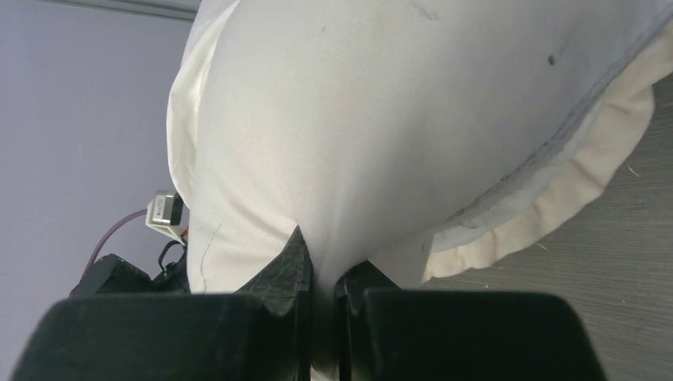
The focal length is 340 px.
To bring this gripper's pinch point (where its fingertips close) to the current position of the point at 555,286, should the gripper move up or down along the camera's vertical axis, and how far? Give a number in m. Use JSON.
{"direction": "down", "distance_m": 0.067}

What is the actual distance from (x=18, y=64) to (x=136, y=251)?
16.34 inches

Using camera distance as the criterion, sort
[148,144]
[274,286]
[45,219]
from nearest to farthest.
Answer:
1. [274,286]
2. [45,219]
3. [148,144]

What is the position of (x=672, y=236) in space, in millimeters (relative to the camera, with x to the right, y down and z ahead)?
(248, 30, 248)

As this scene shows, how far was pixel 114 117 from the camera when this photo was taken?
730 millimetres

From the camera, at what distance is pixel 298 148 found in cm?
12.4

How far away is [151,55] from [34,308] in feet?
1.876

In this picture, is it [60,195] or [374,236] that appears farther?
[60,195]

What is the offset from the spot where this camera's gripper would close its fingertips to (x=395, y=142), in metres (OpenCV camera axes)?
(0.025, -0.036, -0.032)

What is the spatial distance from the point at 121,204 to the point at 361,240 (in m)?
0.780

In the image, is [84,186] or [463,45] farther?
[84,186]

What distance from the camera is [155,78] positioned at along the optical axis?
0.784 m

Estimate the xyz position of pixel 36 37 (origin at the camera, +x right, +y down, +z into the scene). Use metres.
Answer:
(-0.567, -0.301, 0.652)

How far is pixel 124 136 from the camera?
74.1 cm

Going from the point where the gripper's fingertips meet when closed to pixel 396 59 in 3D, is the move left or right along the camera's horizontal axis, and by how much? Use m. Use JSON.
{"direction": "right", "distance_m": 0.025}

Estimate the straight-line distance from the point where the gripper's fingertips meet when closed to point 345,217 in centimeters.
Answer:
4.3

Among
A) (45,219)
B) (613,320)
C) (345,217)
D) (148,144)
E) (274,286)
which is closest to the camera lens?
(274,286)

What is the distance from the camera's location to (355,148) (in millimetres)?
116

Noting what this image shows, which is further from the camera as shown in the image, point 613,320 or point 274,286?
point 613,320

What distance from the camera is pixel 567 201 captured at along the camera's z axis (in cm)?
21.8

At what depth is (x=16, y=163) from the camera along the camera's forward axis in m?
0.628

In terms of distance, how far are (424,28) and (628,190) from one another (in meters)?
0.249

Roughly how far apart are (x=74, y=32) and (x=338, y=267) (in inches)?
34.20

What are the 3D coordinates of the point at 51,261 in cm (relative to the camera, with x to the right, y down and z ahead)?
(-54.3, 12.9, 65.7)

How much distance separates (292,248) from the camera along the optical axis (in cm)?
11.0

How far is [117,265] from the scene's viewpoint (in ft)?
1.210

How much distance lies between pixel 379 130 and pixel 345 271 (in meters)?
0.050
